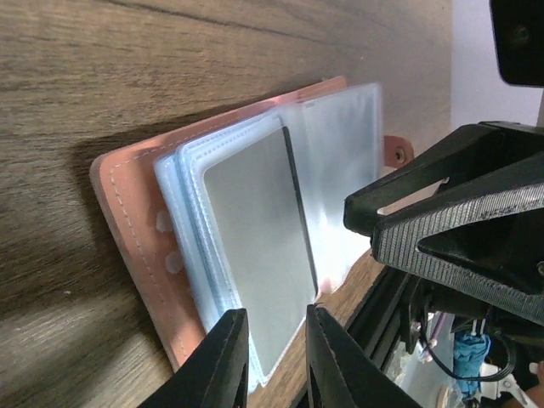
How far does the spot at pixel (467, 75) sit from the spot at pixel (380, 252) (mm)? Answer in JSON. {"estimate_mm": 596}
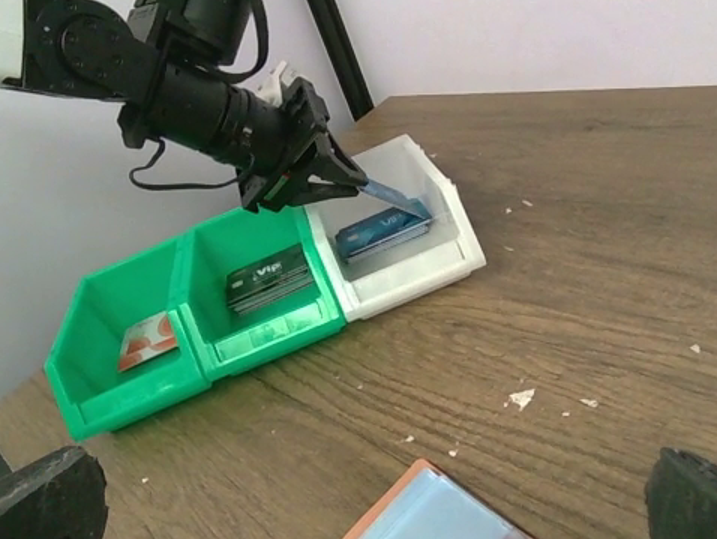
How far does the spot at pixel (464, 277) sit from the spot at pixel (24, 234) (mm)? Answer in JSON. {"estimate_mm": 504}
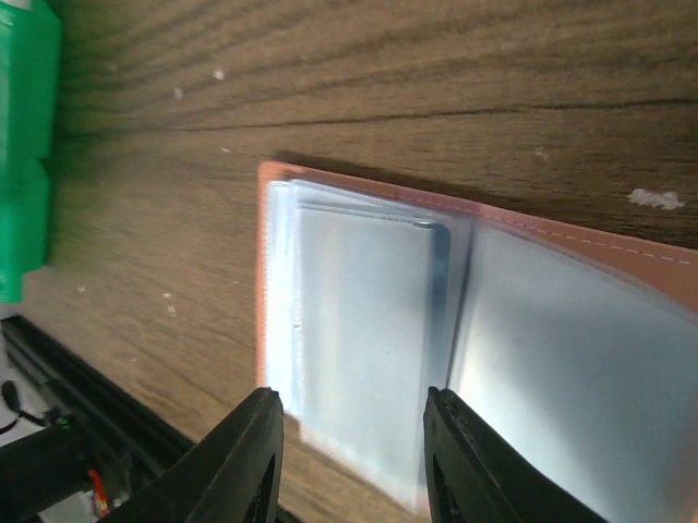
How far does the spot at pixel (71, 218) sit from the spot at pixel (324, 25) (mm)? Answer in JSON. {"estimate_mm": 272}
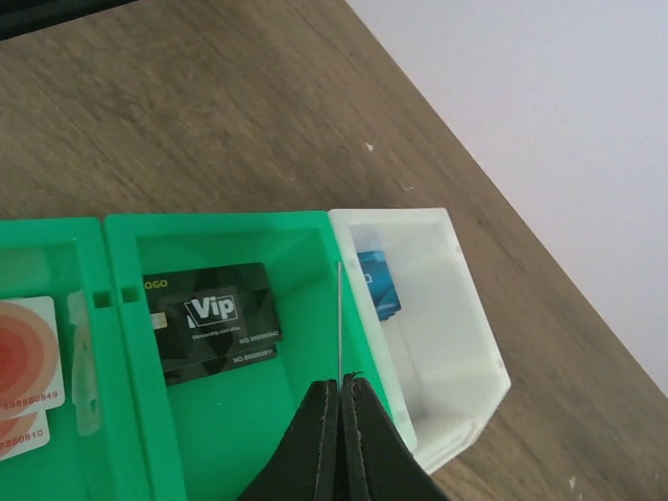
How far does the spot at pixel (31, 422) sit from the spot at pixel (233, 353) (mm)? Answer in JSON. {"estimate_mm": 98}
